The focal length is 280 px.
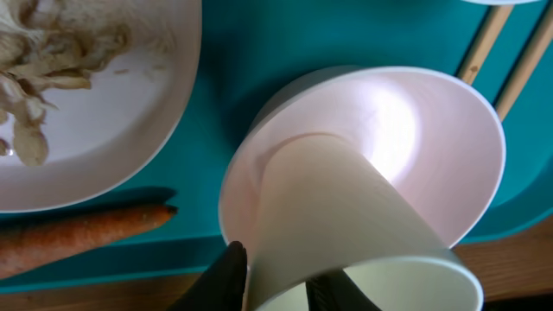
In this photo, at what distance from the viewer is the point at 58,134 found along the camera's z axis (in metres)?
0.131

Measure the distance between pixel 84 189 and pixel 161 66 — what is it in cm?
7.1

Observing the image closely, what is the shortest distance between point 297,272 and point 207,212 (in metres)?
0.110

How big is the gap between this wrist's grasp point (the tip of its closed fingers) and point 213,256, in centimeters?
9.7

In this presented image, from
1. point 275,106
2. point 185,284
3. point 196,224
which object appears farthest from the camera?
point 185,284

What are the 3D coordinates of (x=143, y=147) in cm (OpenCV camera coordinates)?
(-6.1, -0.4, 12.7)

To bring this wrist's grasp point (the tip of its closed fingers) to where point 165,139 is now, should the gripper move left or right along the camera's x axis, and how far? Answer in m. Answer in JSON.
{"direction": "left", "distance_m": 0.047}

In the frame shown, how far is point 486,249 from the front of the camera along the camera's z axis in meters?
0.227

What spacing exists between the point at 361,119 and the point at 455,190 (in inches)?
2.18

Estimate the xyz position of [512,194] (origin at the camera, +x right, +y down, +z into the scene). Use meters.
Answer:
(0.163, 0.027, 0.193)

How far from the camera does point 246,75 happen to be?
0.130m

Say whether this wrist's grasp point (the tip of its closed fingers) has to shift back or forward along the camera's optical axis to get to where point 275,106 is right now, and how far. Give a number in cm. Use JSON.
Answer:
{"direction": "forward", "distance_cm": 3.3}

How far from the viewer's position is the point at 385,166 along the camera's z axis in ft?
0.510

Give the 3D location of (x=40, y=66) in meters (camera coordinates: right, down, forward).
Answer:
(-0.090, -0.034, 0.105)

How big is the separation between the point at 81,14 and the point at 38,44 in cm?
1.9

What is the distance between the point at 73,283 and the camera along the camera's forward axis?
16.9 centimetres

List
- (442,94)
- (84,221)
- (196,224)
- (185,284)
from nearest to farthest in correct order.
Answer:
1. (442,94)
2. (84,221)
3. (196,224)
4. (185,284)

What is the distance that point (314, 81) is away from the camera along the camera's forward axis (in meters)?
0.119

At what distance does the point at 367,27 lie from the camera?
0.124m

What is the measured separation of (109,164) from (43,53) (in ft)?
0.172

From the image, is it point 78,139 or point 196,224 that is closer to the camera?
point 78,139

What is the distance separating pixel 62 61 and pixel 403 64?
146mm

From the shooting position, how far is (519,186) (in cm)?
18.9

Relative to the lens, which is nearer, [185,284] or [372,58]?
[372,58]

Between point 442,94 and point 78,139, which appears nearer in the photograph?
point 442,94

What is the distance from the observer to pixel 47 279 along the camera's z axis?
167 mm

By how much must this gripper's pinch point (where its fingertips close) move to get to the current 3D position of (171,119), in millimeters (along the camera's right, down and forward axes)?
(-43, -49, 22)
